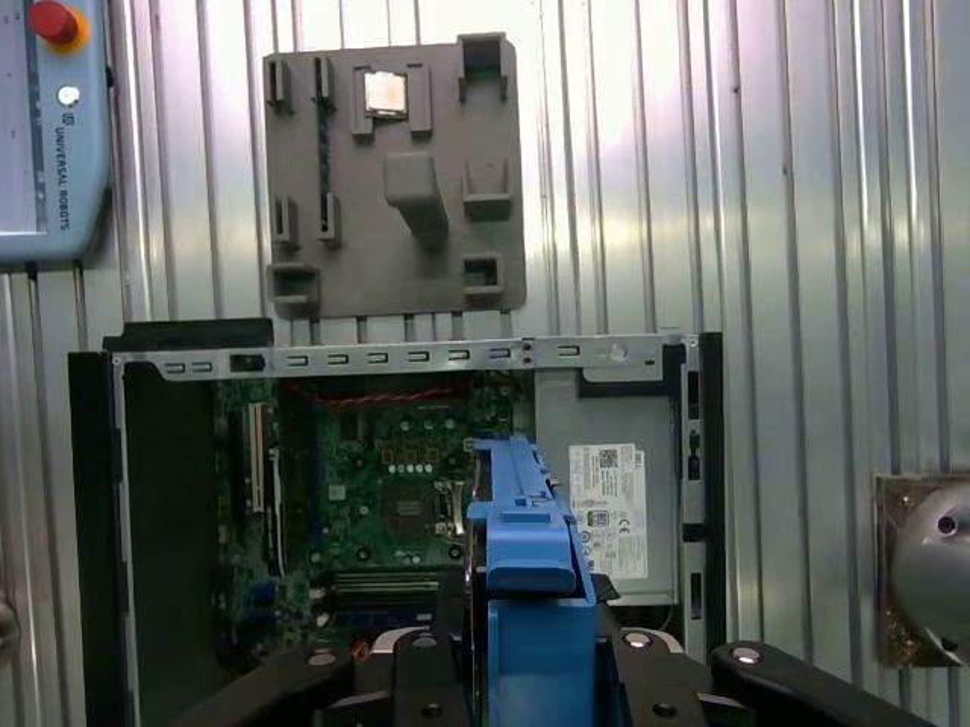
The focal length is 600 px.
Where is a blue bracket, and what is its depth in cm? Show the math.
Location: (537, 574)
Edges: (487, 588), (589, 577)
Apparent size = √((589 − 487)² + (588 − 577)²) = 103 px
Physical size ≈ 2.2 cm
Depth = focal length × physical size / apparent size = 600 × 2.2 / 103 = 12.8 cm
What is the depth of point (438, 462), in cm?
48.3
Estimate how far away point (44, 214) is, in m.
0.471
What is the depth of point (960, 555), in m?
0.445
